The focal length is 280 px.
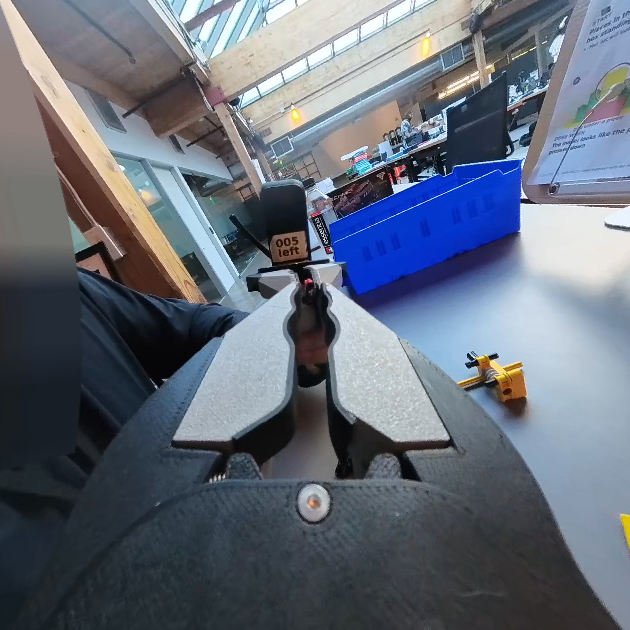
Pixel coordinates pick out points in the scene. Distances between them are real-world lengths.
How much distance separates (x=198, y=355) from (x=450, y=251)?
44.6cm

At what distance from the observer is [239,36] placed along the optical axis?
4.596 metres

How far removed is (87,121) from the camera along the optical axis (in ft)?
3.120

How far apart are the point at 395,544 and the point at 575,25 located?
0.513m

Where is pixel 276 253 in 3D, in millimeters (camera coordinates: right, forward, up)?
(-42, 300, 67)

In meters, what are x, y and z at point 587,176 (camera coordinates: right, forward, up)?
(0.274, 0.282, 0.140)

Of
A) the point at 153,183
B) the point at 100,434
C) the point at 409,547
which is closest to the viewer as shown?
the point at 409,547

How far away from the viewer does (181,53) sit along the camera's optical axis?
353.3 centimetres

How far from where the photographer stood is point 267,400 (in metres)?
0.074

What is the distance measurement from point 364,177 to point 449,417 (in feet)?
3.139

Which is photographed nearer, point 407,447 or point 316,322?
point 407,447

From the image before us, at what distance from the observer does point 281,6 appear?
4.567 meters

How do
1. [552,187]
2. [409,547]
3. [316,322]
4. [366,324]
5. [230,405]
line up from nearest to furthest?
1. [409,547]
2. [230,405]
3. [366,324]
4. [316,322]
5. [552,187]

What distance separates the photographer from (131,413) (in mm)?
322

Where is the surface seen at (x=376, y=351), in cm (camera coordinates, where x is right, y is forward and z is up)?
(2.0, 9.1, -1.2)

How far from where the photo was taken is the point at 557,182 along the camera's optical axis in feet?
0.985

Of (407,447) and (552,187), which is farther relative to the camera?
(552,187)

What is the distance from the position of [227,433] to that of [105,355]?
34.3 centimetres

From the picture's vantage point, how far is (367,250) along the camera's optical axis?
434 millimetres

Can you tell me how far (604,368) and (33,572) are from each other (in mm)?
430

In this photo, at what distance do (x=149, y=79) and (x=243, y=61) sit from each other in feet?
4.621

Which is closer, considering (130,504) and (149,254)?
(130,504)

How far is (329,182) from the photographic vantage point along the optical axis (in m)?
3.757
